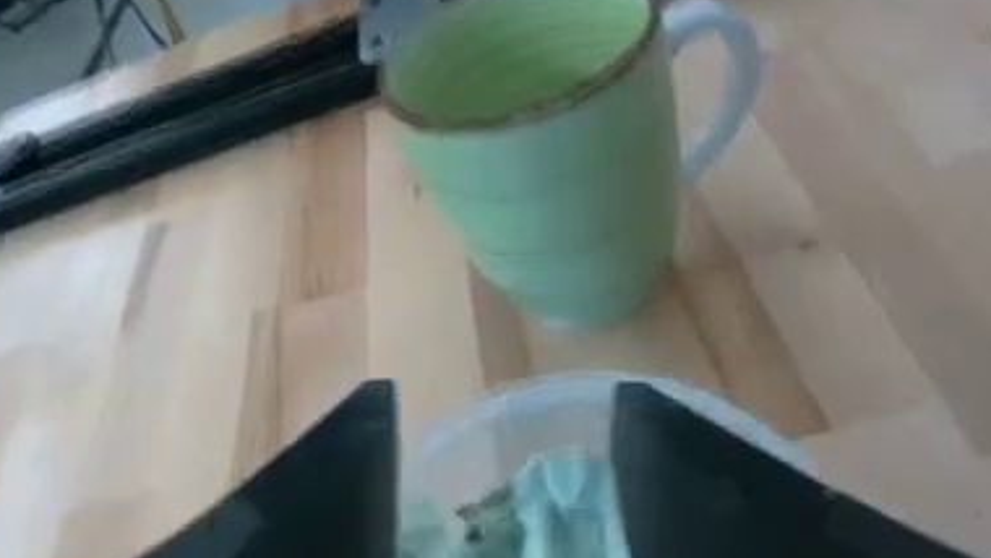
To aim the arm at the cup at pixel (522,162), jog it 0.015 m right and 0.005 m up.
